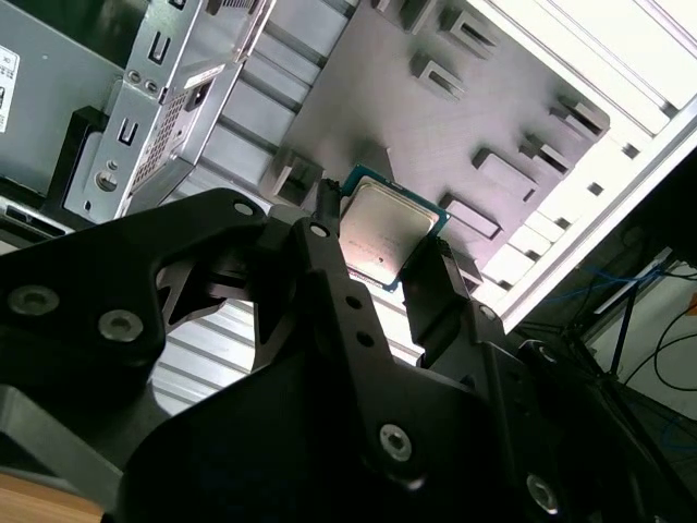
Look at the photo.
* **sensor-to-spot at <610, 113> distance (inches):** 14
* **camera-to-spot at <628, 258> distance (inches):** 54
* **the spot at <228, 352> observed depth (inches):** 18
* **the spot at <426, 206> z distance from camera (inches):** 6
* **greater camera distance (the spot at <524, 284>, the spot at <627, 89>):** spot at <524, 284>
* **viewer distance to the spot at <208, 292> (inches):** 4
